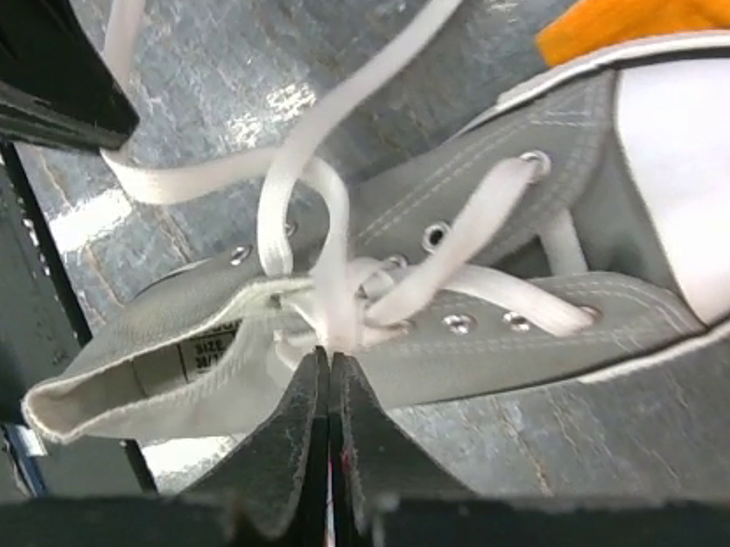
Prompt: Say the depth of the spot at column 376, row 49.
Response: I'd say 23.8 centimeters.

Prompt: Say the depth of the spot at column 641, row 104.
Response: 17.5 centimeters or so.

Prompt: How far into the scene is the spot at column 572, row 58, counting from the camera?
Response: The depth is 21.1 centimeters.

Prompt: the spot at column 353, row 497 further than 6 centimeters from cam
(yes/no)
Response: yes

